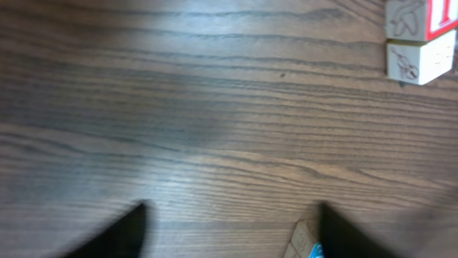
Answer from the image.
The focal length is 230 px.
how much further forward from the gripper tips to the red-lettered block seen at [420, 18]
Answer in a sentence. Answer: The axial distance from the jaws to the red-lettered block seen at [420, 18] is 9.8cm.
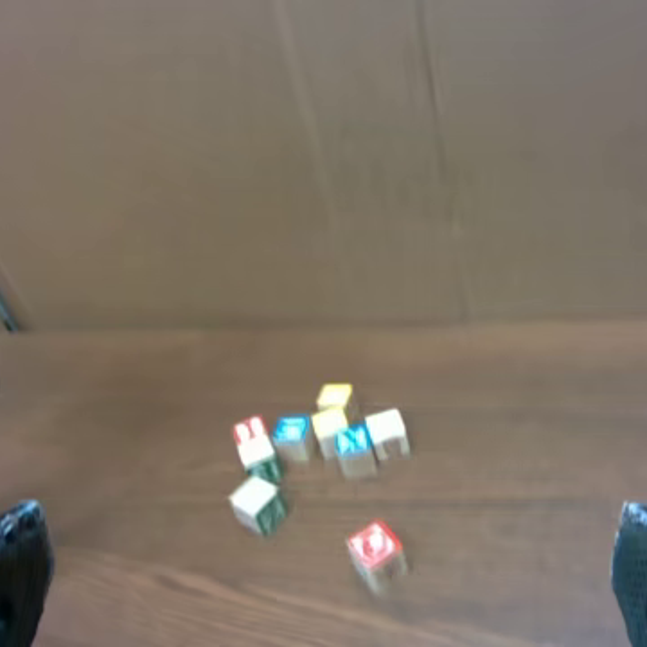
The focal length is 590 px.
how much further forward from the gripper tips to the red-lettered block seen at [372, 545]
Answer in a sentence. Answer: The axial distance from the jaws to the red-lettered block seen at [372, 545] is 23.9cm.
